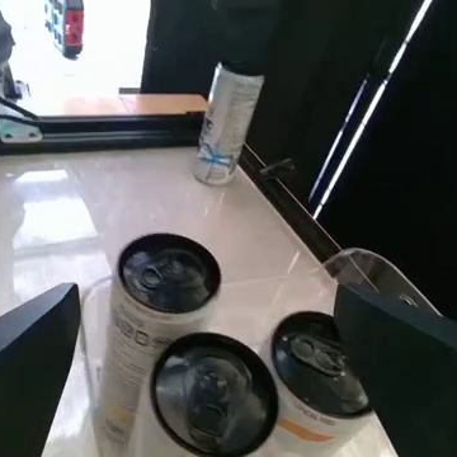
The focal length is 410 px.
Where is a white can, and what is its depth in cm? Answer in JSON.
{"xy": [235, 88], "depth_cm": 48.0}
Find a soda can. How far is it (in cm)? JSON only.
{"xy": [325, 411], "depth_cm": 16.9}
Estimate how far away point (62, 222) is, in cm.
46.3
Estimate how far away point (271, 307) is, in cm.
42.6
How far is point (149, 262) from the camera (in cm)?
21.6
